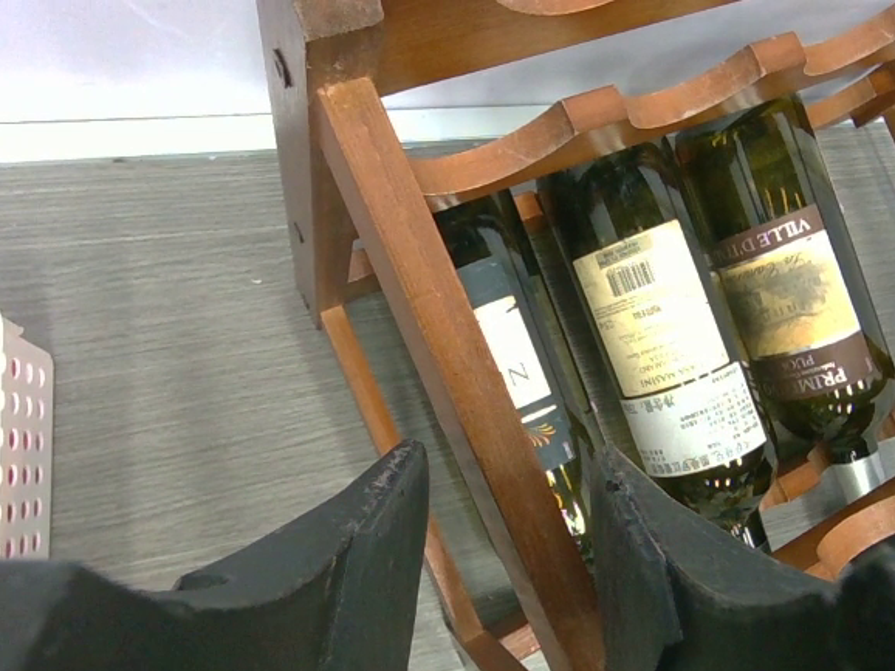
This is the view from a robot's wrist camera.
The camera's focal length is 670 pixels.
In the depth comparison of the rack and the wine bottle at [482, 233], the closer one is the rack.
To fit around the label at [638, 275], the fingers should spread 2.2 inches.
